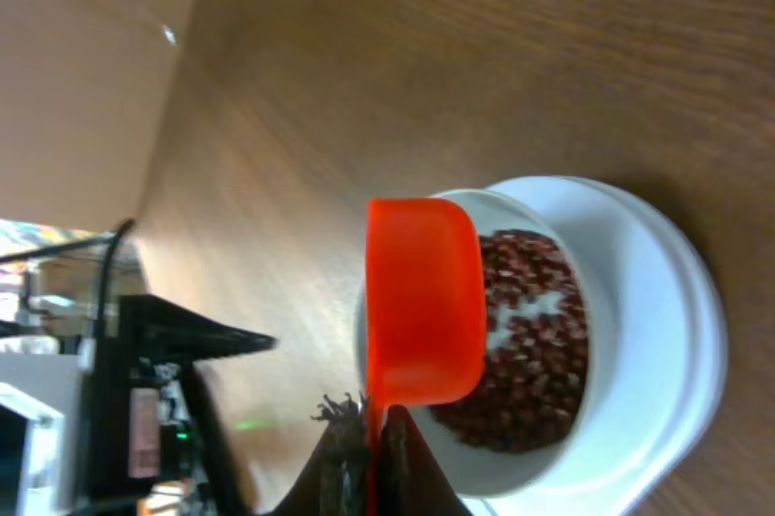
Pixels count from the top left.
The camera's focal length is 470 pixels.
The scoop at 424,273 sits 104 mm from the camera.
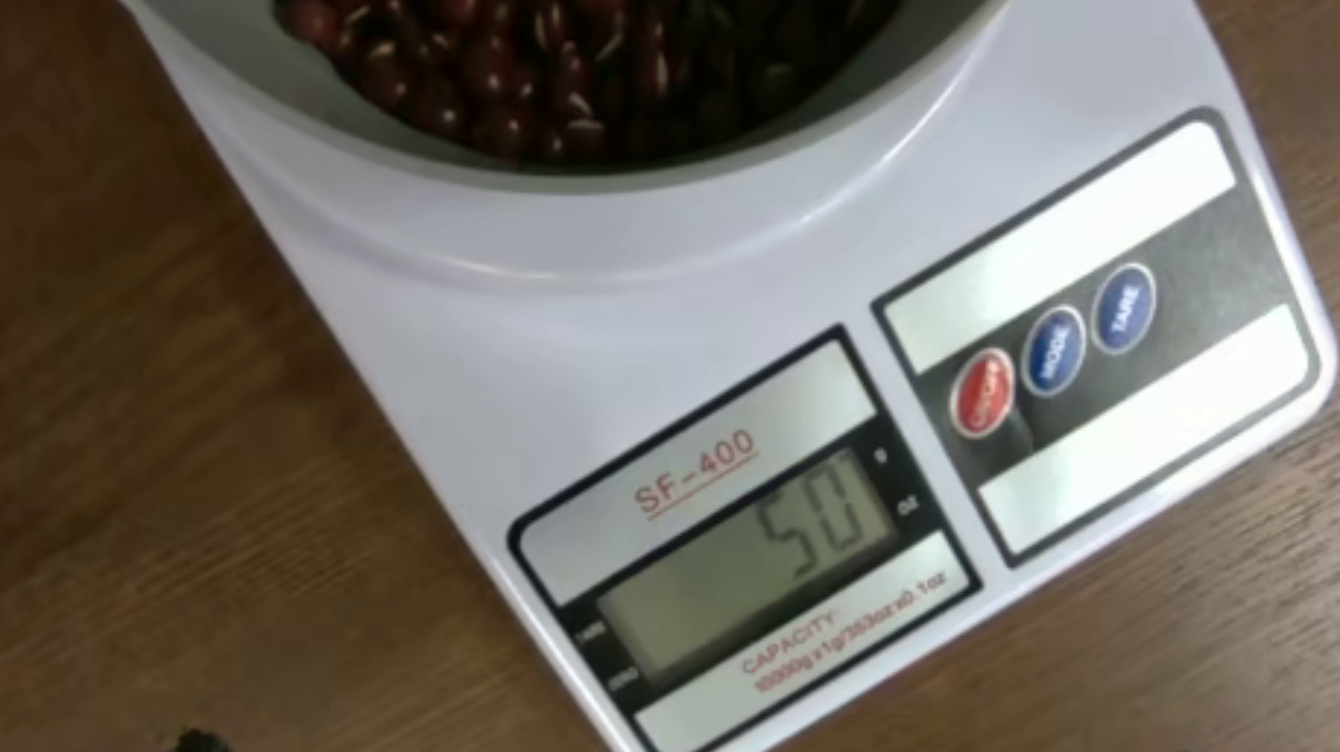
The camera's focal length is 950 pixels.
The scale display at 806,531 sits 169 mm from the camera.
